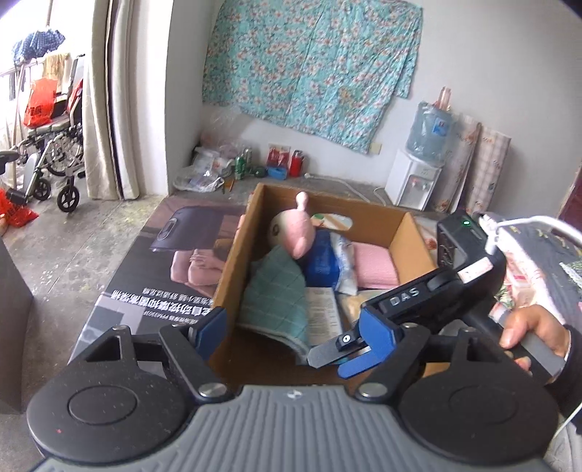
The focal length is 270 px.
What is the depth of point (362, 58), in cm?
142.5
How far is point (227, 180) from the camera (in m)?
1.70
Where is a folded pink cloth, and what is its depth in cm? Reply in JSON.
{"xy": [375, 267], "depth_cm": 48.0}
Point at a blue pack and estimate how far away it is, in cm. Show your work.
Pixel: (322, 261)
Edge pixels: (299, 266), (336, 256)
Apparent span = √((336 − 299)² + (266 − 256)²) = 38 px
Real span ≈ 6.5 cm
Depth = focal length × real span ÷ apparent span = 270 × 6.5 ÷ 38 = 46.2 cm
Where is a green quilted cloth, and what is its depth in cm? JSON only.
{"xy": [276, 301], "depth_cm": 37.5}
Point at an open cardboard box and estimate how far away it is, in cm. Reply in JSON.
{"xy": [233, 269], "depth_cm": 31.1}
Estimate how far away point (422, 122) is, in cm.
150.1
